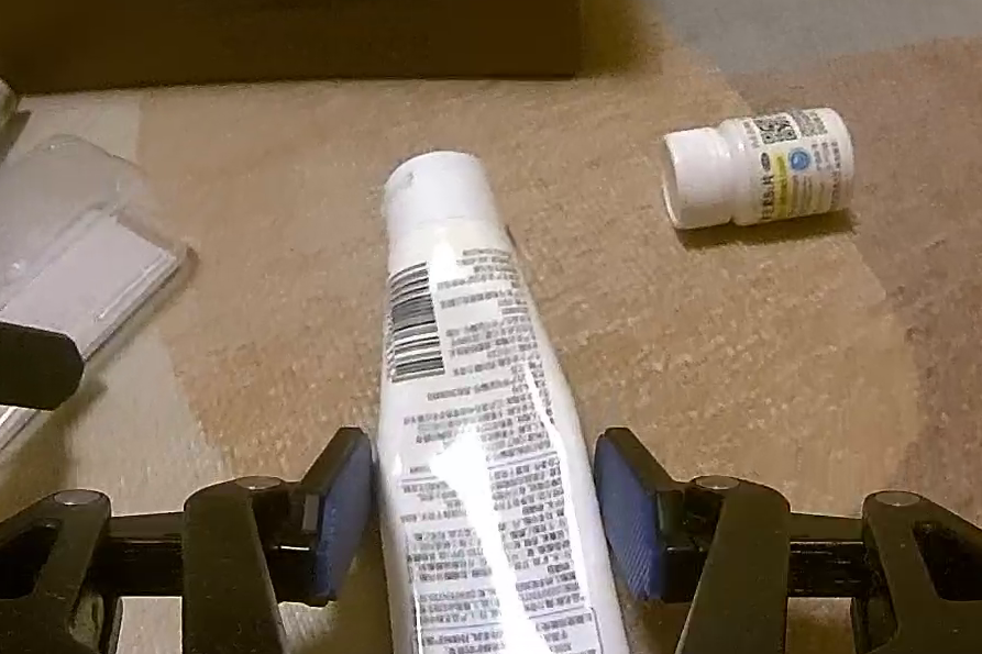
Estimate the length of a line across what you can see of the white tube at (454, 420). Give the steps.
Physical span ≈ 3.3 cm
Endpoints: (376, 431), (574, 405)
Apparent span = √((574 − 376)² + (431 − 405)²) = 200 px
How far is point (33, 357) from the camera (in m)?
0.159
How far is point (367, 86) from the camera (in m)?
0.268
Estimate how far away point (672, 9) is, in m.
0.287
